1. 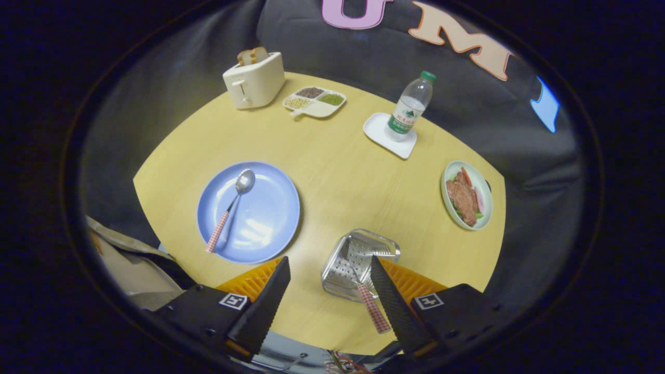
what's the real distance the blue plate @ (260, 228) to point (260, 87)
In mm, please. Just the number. 414
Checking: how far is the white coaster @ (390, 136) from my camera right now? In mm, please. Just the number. 389
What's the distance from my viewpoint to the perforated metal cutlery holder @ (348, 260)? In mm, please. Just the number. 270
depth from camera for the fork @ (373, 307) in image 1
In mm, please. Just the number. 145
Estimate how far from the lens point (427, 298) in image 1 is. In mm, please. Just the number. 64
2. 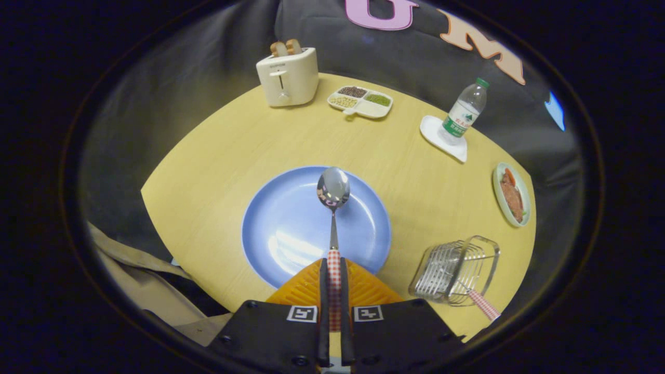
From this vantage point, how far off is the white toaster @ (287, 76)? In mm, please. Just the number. 286
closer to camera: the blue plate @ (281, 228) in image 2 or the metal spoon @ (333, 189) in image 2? metal spoon
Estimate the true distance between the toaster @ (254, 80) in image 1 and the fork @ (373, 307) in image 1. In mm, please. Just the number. 569
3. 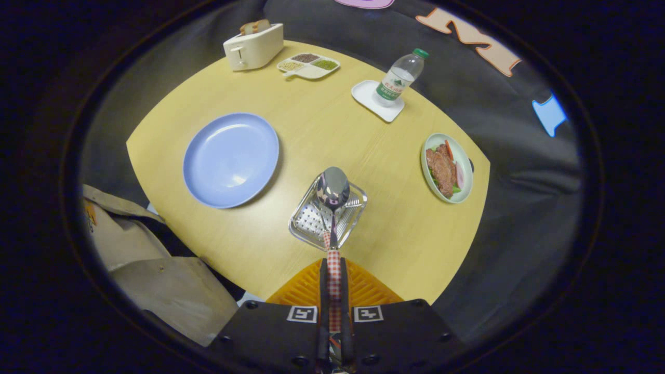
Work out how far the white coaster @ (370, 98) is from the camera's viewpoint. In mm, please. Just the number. 377
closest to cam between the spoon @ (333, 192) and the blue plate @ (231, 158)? spoon
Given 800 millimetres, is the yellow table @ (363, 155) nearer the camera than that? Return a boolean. True
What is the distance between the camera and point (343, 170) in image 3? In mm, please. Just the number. 337
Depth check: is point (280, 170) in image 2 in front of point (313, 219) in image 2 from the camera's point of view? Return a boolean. False
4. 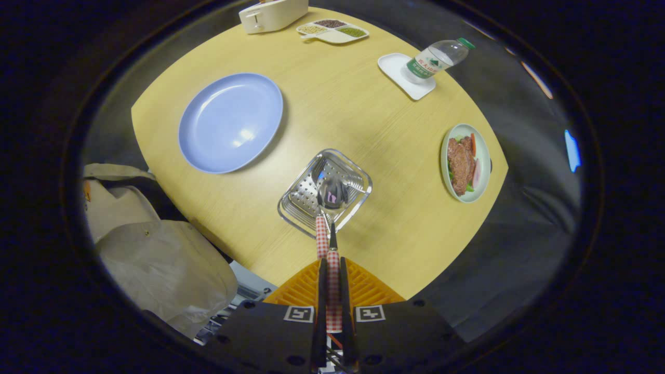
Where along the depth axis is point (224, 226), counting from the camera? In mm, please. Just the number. 289
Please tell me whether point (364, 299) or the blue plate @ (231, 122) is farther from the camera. blue plate @ (231, 122)
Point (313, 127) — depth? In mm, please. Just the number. 272
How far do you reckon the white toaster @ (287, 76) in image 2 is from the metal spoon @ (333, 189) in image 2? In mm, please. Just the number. 332
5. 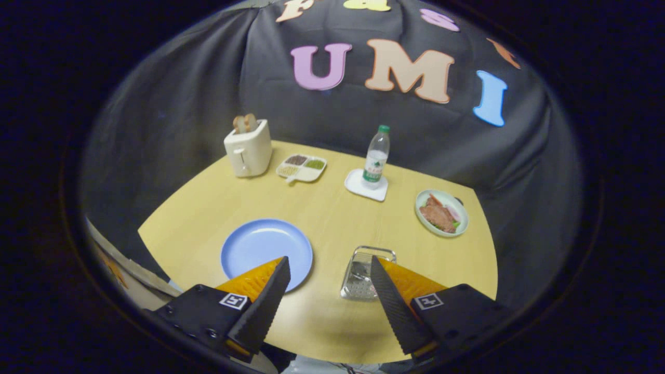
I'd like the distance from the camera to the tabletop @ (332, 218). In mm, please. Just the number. 446
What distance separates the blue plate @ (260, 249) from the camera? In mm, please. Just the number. 349
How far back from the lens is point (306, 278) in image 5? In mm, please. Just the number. 316
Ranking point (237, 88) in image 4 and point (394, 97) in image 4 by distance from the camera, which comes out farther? point (394, 97) in image 4
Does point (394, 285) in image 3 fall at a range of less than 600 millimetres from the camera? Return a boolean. True
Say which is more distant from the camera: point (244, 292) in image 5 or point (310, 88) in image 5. point (310, 88) in image 5
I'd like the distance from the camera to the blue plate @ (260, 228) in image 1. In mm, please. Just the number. 292
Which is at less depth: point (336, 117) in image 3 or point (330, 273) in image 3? point (330, 273) in image 3
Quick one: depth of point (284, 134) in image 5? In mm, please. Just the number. 836
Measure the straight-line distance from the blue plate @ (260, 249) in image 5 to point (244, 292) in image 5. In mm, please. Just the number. 310
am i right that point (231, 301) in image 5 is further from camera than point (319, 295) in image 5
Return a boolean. False
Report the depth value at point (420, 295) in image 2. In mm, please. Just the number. 172
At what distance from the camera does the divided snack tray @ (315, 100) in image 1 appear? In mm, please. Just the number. 422
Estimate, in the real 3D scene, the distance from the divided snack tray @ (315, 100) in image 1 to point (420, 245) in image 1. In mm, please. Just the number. 503
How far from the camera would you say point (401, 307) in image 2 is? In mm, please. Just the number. 61
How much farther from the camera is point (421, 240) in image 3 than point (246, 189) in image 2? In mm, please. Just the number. 60
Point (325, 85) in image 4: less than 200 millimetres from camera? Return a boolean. False
